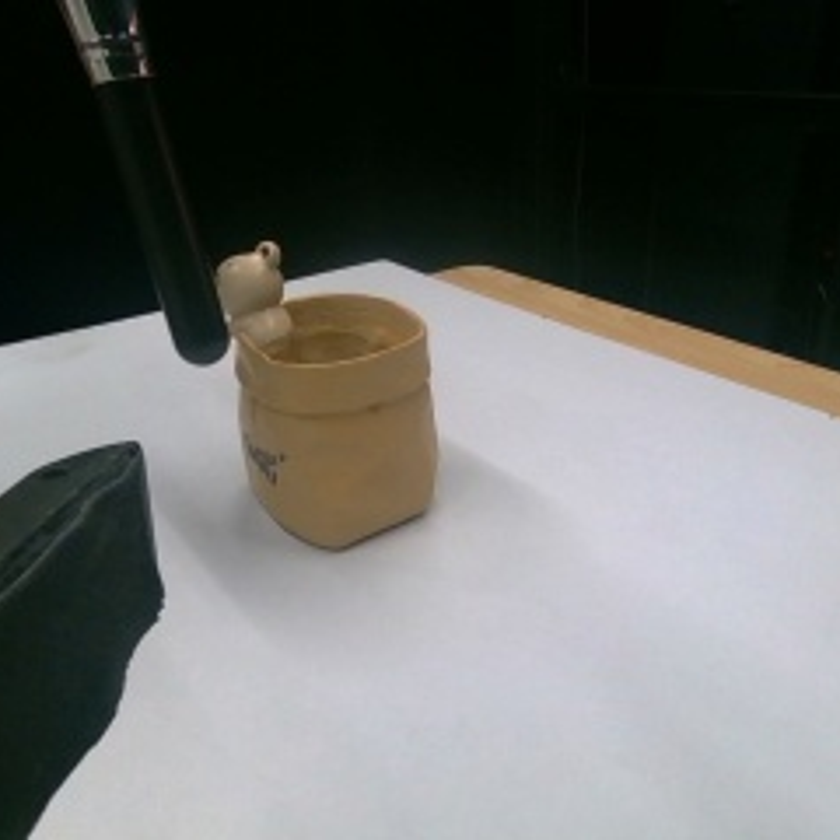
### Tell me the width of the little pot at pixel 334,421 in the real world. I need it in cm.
~7.1 centimetres

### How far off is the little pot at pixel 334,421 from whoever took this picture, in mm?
~266 millimetres

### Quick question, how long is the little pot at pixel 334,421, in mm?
~105 millimetres

